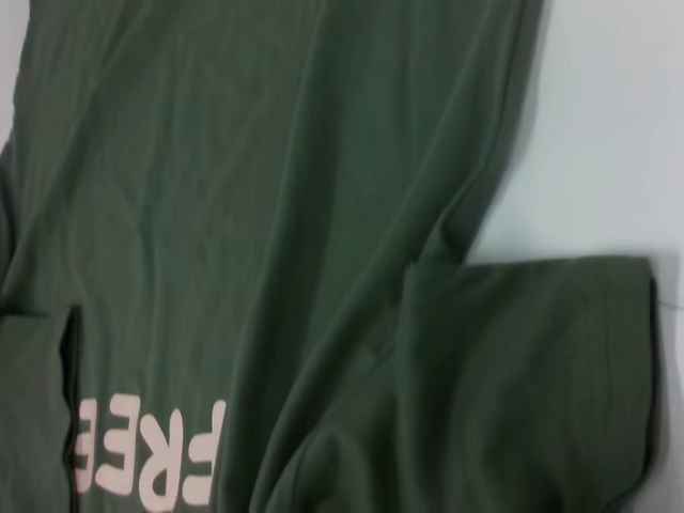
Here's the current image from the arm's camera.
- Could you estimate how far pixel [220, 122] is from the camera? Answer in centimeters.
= 36.9
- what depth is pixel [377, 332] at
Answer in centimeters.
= 25.8
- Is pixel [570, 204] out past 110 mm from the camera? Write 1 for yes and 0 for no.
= 1
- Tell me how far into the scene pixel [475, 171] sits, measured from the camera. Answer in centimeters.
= 24.6
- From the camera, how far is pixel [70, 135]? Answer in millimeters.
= 492
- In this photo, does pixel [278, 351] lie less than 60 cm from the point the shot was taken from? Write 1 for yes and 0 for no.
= 1
